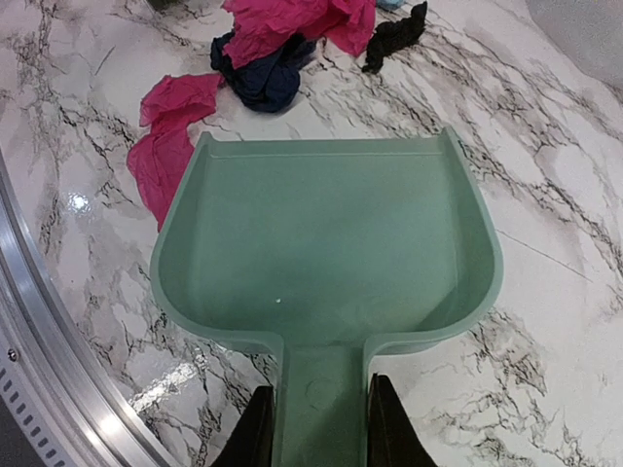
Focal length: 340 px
more distant: the spot at pixel [310, 44] or the spot at pixel [354, 316]: spot at pixel [310, 44]
the spot at pixel [327, 187] depth estimate (centimeters): 17
direct distance the spot at pixel [384, 256]–the spot at pixel [310, 44] (centimeters): 14
deeper object, the spot at pixel [460, 63] vs the spot at pixel [308, 331]: spot at pixel [460, 63]
the spot at pixel [384, 256] camera range (centimeters): 15
